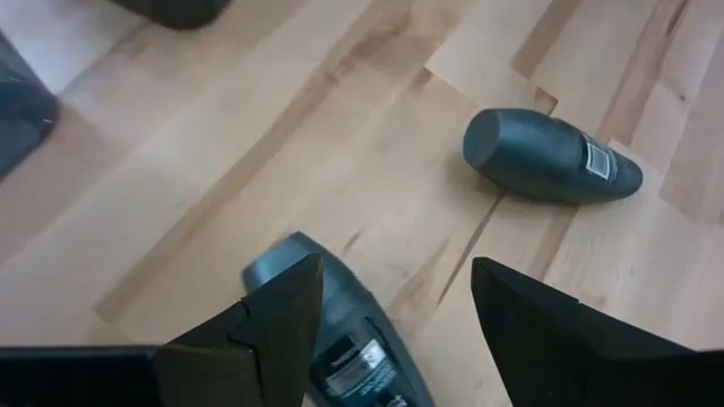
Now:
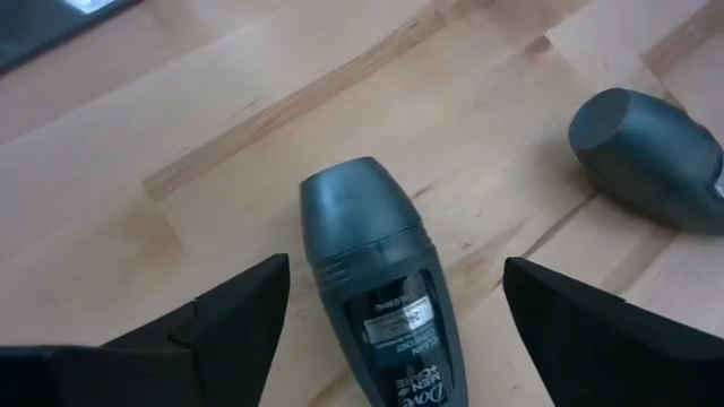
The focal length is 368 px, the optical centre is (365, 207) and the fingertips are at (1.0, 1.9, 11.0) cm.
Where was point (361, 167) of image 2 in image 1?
[291, 245]
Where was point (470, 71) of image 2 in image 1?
[368, 117]
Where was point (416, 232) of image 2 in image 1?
[352, 286]
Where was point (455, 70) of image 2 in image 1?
[355, 120]
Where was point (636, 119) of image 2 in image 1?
[508, 132]
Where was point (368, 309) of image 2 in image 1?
[326, 368]
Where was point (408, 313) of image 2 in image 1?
[363, 358]
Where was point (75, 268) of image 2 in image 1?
out of view
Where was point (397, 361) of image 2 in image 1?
[365, 403]
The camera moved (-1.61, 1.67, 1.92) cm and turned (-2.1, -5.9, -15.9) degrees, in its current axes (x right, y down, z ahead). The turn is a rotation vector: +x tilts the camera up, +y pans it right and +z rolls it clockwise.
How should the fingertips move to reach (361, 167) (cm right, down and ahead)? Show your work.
Match in image 1: (291, 245)
Lens distortion: small
With the camera's turn undone = (291, 245) rotated by (2.1, 5.9, 15.9) degrees = (324, 215)
Parallax in y = 215 - 167 = 48 px
Pixels from centre = 215 - 207 = 8 px
Depth = (focal length * move down - pixels from centre * move ahead) / parallax = (368 * 1.67 - 8 * 1.92) / 48 = (614.56 - 15.36) / 48 = 599.2 / 48 = 12.5 cm
Right of the camera = (x - centre x) * depth / focal length = (361 - 365) * 12.5 / 368 = -0.1 cm
Down from the camera = (y - centre y) * depth / focal length = (167 - 207) * 12.5 / 368 = -1.4 cm
From the fingertips = (right, down, depth) - fingertips = (-0.1, -1.4, 12.5) - (1.0, 1.9, 11.0) = (-1.1, -3.3, 1.5) cm
Between the fingers? no
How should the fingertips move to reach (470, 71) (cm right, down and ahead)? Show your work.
Match in image 1: (368, 117)
Lens distortion: small
With the camera's turn undone = (368, 117) rotated by (2.1, 5.9, 15.9) degrees = (433, 111)
Parallax in y = 111 - 71 = 40 px
Pixels from centre = 111 - 207 = -96 px
Depth = (focal length * move down - pixels from centre * move ahead) / parallax = (368 * 1.67 - (-96) * 1.92) / 40 = (614.56 - (-184.32)) / 40 = 798.88 / 40 = 20.0 cm
Right of the camera = (x - centre x) * depth / focal length = (470 - 365) * 20.0 / 368 = 5.7 cm
Down from the camera = (y - centre y) * depth / focal length = (71 - 207) * 20.0 / 368 = -7.4 cm
From the fingertips = (right, down, depth) - fingertips = (5.7, -7.4, 20.0) - (1.0, 1.9, 11.0) = (4.7, -9.3, 9.0) cm
Between the fingers? no
